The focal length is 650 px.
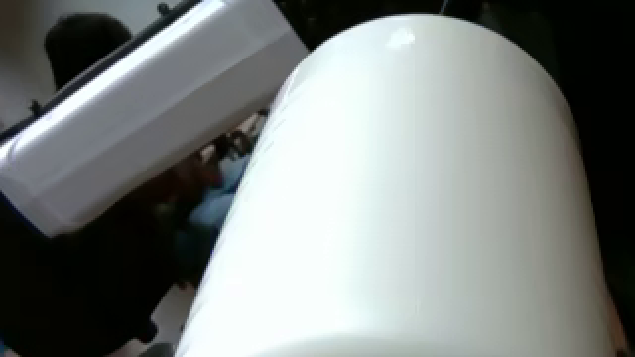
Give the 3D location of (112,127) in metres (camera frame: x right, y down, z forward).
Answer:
(-0.097, -0.025, 0.320)

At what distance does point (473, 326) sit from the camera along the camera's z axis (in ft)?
0.234

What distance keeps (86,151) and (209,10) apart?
0.331 feet

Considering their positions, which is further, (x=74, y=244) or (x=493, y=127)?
(x=74, y=244)

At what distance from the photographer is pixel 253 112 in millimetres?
303

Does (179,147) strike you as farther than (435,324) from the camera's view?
Yes

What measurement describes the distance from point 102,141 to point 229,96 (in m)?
0.072

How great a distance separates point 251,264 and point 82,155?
0.872ft

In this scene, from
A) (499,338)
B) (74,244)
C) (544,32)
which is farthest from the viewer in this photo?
(74,244)

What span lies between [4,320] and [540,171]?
0.347 m

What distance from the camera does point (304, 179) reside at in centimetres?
9.7

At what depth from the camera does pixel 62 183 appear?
1.110 feet

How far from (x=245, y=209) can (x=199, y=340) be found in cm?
2.6

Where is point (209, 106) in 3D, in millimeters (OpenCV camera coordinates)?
(-49, -34, 303)

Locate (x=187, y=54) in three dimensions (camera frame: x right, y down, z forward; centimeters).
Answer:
(-5.7, -5.5, 29.2)

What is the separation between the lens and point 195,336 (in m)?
0.084

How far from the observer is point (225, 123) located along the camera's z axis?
0.307 metres

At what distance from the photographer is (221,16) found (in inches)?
10.94

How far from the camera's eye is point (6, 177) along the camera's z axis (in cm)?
33.9

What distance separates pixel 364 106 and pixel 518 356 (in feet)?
0.170

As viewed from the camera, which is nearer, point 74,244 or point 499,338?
point 499,338

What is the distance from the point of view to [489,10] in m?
0.178

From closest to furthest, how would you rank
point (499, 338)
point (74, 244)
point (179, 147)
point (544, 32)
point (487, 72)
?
point (499, 338) < point (487, 72) < point (544, 32) < point (179, 147) < point (74, 244)
